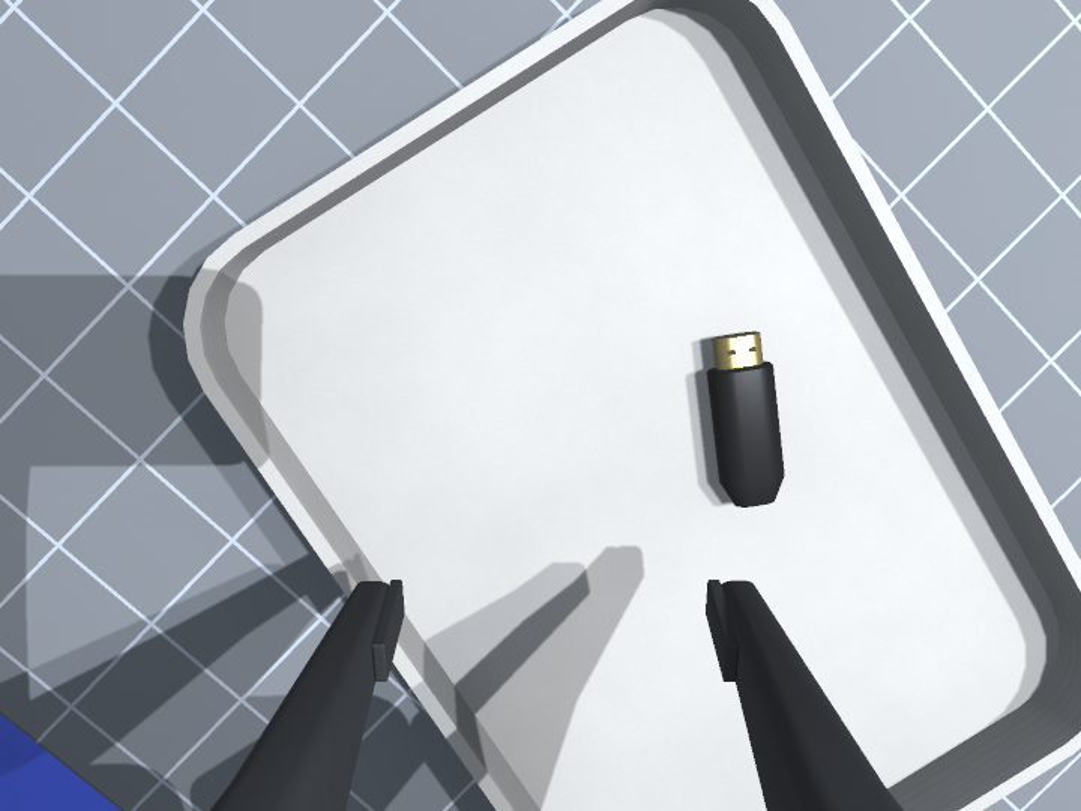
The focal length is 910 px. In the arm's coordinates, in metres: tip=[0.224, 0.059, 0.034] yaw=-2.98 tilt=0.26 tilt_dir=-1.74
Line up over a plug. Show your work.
Plug: at (745, 421)
Where the gripper would land: (539, 537)
Gap right in the image ≈ 0.048 m
Gap up in the image ≈ 0.030 m
Image right, in the arm's axes = (cos(yaw), sin(yaw)) = (cos(-2.98), sin(-2.98)) = (-0.987, -0.161)
Image up, in the arm's axes = (-sin(yaw), cos(yaw)) = (0.161, -0.987)
Move = gap right × image right + gap up × image up = 0.048 × (-0.987, -0.161) + 0.030 × (0.161, -0.987) = (-0.043, -0.037) m
Target = tip + move = (0.224, 0.059) + (-0.043, -0.037) = (0.181, 0.022) m
Length of the move = √((-0.043)² + (-0.037)²) = 0.057 m
Already lined up (within 0.02 m)? 0.057 ≥ 0.02, so no
